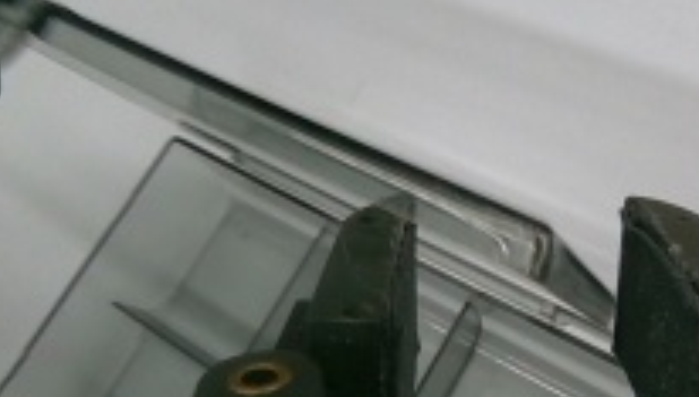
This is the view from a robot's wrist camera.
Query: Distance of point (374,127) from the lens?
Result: Roughly 29.6 cm from the viewpoint.
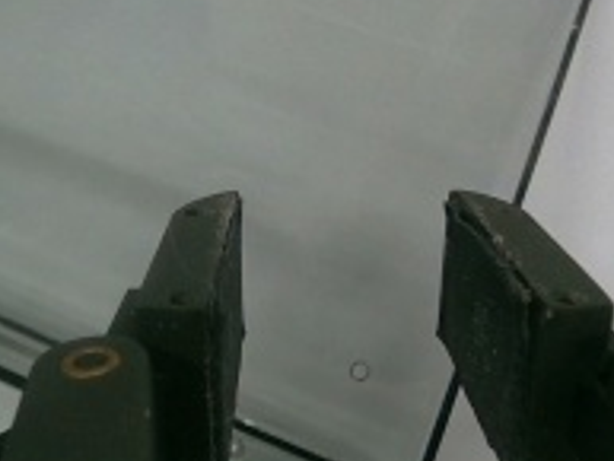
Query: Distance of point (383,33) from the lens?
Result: Roughly 14.7 cm from the viewpoint.
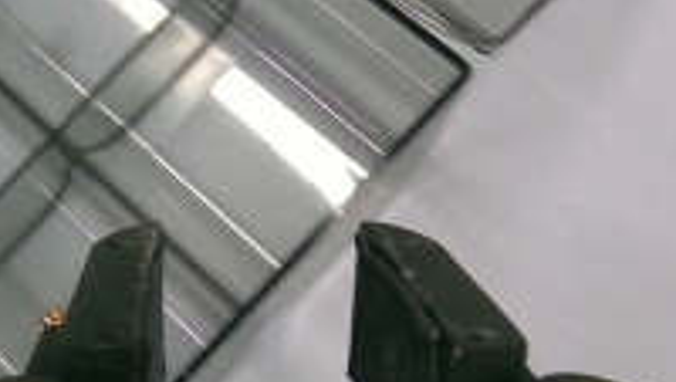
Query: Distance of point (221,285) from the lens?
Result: Roughly 17.1 cm from the viewpoint.
